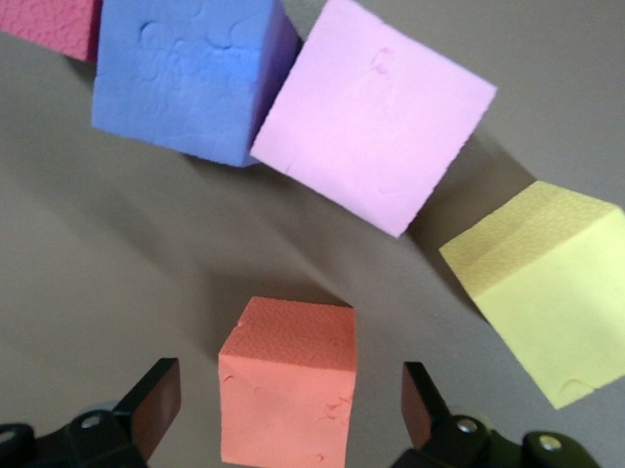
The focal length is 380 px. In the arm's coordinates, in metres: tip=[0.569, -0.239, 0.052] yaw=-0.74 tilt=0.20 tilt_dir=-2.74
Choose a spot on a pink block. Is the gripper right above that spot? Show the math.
Pink block: at (287, 358)
Going straight down, the gripper lands at: (291, 381)
Error right in the image ≈ -0.002 m
Error up in the image ≈ 0.009 m
Image right, in the arm's axes = (cos(yaw), sin(yaw)) = (cos(-0.74), sin(-0.74)) = (0.738, -0.674)
Image up, in the arm's axes = (-sin(yaw), cos(yaw)) = (0.674, 0.738)
Move = error right · image right + error up · image up = -0.002 · (0.738, -0.674) + 0.009 · (0.674, 0.738) = (0.005, 0.008) m
Target = tip + move = (0.569, -0.239) + (0.005, 0.008) = (0.574, -0.231) m
Distance to move = √(0.005² + 0.008²) = 0.009 m
Lined up (within 0.02 m)? 0.009 < 0.02, so yes
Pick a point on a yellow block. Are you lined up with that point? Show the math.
Yellow block: at (539, 265)
Going straight down, the gripper lands at: (291, 381)
Error right in the image ≈ 0.095 m
Error up in the image ≈ 0.054 m
Image right, in the arm's axes = (cos(yaw), sin(yaw)) = (cos(-0.74), sin(-0.74)) = (0.738, -0.674)
Image up, in the arm's axes = (-sin(yaw), cos(yaw)) = (0.674, 0.738)
Move = error right · image right + error up · image up = 0.095 · (0.738, -0.674) + 0.054 · (0.674, 0.738) = (0.107, -0.024) m
Target = tip + move = (0.569, -0.239) + (0.107, -0.024) = (0.676, -0.263) m
Distance to move = √(0.107² + (-0.024)²) = 0.110 m
Lined up (within 0.02 m)? 0.110 ≥ 0.02, so no
